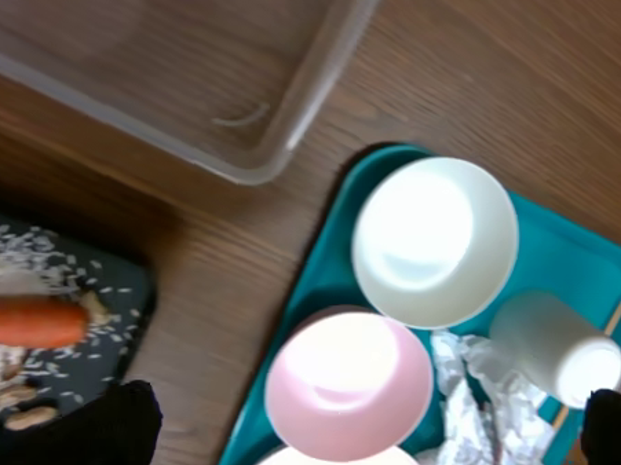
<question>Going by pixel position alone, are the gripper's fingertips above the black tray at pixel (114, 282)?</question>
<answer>No</answer>
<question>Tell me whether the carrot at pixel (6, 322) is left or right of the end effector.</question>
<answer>Left</answer>
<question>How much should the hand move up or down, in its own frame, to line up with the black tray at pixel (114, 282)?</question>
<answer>Down by 3.3 in</answer>
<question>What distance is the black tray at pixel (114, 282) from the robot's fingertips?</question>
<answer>10.7 in</answer>
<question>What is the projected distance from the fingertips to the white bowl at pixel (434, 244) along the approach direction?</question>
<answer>9.5 in</answer>
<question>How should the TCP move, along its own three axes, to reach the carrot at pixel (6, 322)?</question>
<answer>Left by 8.8 in, then down by 3.5 in, then forward by 6.0 in</answer>
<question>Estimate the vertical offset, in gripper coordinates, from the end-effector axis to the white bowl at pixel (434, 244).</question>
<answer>Down by 3.1 in</answer>
